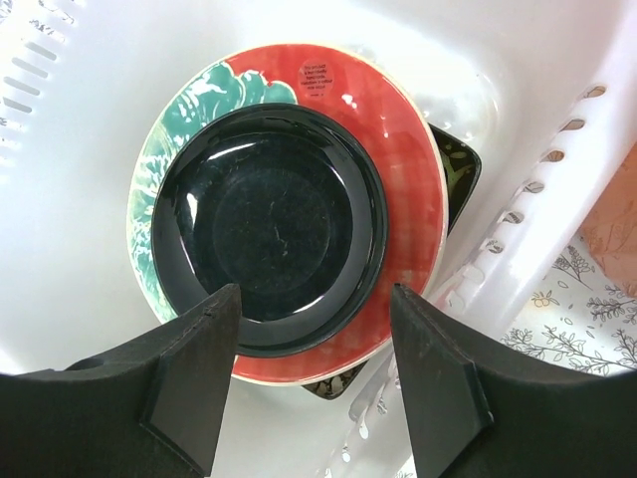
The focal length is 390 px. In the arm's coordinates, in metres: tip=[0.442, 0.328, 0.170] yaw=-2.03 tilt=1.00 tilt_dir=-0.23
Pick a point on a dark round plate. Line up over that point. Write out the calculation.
Dark round plate: at (271, 206)
Going straight down, the gripper lands at: (357, 289)
Error right in the picture: about -0.056 m
Error up in the picture: about 0.049 m
Picture right, in the arm's axes = (cos(yaw), sin(yaw)) = (cos(-2.03), sin(-2.03)) = (-0.443, -0.896)
Picture up, in the arm's axes = (-sin(yaw), cos(yaw)) = (0.896, -0.443)
Move = error right * picture right + error up * picture up = -0.056 * (-0.443, -0.896) + 0.049 * (0.896, -0.443) = (0.069, 0.028) m
Target = tip + move = (0.442, 0.328) + (0.069, 0.028) = (0.511, 0.356) m
Length of the move = sqrt(0.069^2 + 0.028^2) = 0.074 m
Already lined up (within 0.02 m)? 0.074 >= 0.02, so no
